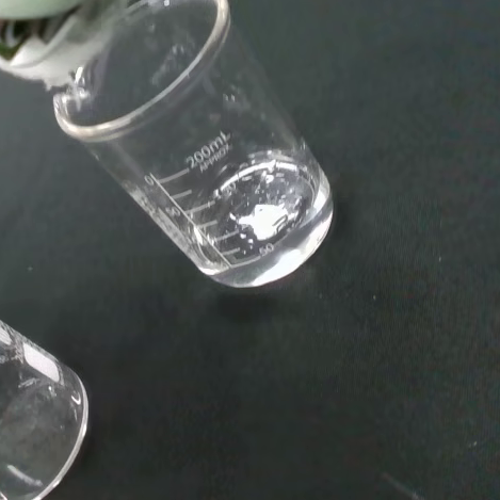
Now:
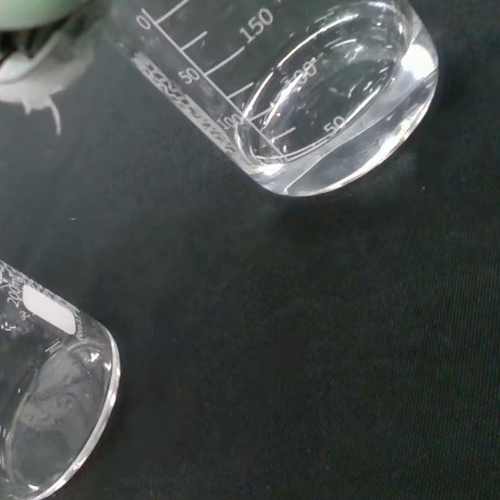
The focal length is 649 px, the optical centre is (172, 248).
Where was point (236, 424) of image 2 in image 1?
[187, 455]
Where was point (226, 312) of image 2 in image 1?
[177, 369]
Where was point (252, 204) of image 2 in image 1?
[195, 284]
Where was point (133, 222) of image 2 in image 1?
[90, 281]
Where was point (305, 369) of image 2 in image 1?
[239, 417]
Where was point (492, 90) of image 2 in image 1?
[367, 231]
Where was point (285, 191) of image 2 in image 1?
[222, 281]
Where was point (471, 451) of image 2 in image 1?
[346, 478]
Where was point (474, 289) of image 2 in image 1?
[351, 372]
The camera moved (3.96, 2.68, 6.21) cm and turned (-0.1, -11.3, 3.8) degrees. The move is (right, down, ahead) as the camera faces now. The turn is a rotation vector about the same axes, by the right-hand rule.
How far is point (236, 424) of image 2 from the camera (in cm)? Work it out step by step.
Same point in image 1: (187, 455)
Lens distortion: small
Corrected for the turn = (187, 455) rotated by (0.1, 11.3, -3.8) degrees = (331, 453)
Disparity in x = 331 - 236 = 95 px
Pixels from centre = 331 - 172 = 159 px
Depth = (focal length * move right - pixels from centre * move ahead) / disparity = (649 * 3.96 - 159 * 6.21) / 95 = (2570.04 - 987.39) / 95 = 1582.65 / 95 = 16.7 cm
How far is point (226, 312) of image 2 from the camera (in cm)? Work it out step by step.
Same point in image 1: (177, 369)
Lens distortion: small
Corrected for the turn = (177, 369) rotated by (0.1, 11.3, -3.8) degrees = (315, 366)
Disparity in x = 315 - 226 = 89 px
Pixels from centre = 315 - 172 = 143 px
Depth = (focal length * move right - pixels from centre * move ahead) / disparity = (649 * 3.96 - 143 * 6.21) / 89 = (2570.04 - 888.03) / 89 = 1682.01 / 89 = 18.9 cm
